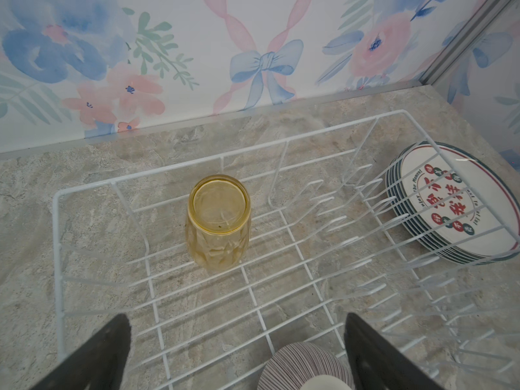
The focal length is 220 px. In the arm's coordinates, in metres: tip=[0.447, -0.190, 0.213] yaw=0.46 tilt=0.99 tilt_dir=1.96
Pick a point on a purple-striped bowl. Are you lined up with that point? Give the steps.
Purple-striped bowl: at (298, 362)
Going straight down, the gripper lands at: (218, 331)
Gap right in the picture ≈ 0.075 m
Gap up in the picture ≈ -0.026 m
Picture right, in the arm's axes = (cos(yaw), sin(yaw)) = (cos(0.46), sin(0.46)) = (0.896, 0.444)
Picture up, in the arm's axes = (-sin(yaw), cos(yaw)) = (-0.444, 0.896)
Move = gap right × picture right + gap up × picture up = 0.075 × (0.896, 0.444) + (-0.026) × (-0.444, 0.896) = (0.079, 0.010) m
New position = tip + move = (0.447, -0.190) + (0.079, 0.010) = (0.526, -0.180) m
Distance to move = √(0.079² + 0.010²) = 0.080 m
Lined up (within 0.02 m)? 0.080 ≥ 0.02, so no
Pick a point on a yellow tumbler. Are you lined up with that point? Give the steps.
Yellow tumbler: at (218, 223)
Going straight down, the gripper lands at: (218, 331)
Gap right in the picture ≈ -0.007 m
Gap up in the picture ≈ 0.083 m
Picture right, in the arm's axes = (cos(yaw), sin(yaw)) = (cos(0.46), sin(0.46)) = (0.896, 0.444)
Picture up, in the arm's axes = (-sin(yaw), cos(yaw)) = (-0.444, 0.896)
Move = gap right × picture right + gap up × picture up = -0.007 × (0.896, 0.444) + 0.083 × (-0.444, 0.896) = (-0.043, 0.071) m
New position = tip + move = (0.447, -0.190) + (-0.043, 0.071) = (0.404, -0.119) m
Distance to move = √((-0.043)² + 0.071²) = 0.083 m
Lined up (within 0.02 m)? 0.083 ≥ 0.02, so no
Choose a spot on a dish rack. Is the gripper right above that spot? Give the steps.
Dish rack: at (267, 270)
Going straight down, the gripper lands at: (218, 331)
Gap right in the picture ≈ 0.065 m
Gap up in the picture ≈ 0.069 m
Picture right, in the arm's axes = (cos(yaw), sin(yaw)) = (cos(0.46), sin(0.46)) = (0.896, 0.444)
Picture up, in the arm's axes = (-sin(yaw), cos(yaw)) = (-0.444, 0.896)
Move = gap right × picture right + gap up × picture up = 0.065 × (0.896, 0.444) + 0.069 × (-0.444, 0.896) = (0.028, 0.091) m
New position = tip + move = (0.447, -0.190) + (0.028, 0.091) = (0.475, -0.099) m
Distance to move = √(0.028² + 0.091²) = 0.095 m
Lined up (within 0.02 m)? 0.095 ≥ 0.02, so no
